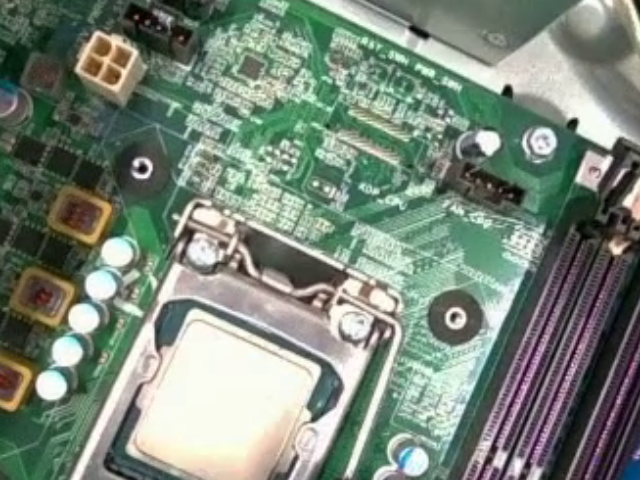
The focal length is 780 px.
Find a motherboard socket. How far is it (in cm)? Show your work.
Pixel: (108, 437)
Edges: (123, 361), (330, 450)
Size in the image = sqrt((330 - 123)^2 + (450 - 361)^2) = 225 px
True size ≈ 4.6 cm
Depth = focal length * true size / size in the image = 780 * 4.6 / 225 = 15.9 cm
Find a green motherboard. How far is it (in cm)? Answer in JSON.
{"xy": [300, 122], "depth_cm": 17.1}
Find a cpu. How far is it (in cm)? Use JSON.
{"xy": [226, 404], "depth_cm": 15.8}
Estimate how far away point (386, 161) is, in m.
0.171
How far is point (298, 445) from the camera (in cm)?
16.0
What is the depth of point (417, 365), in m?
0.168
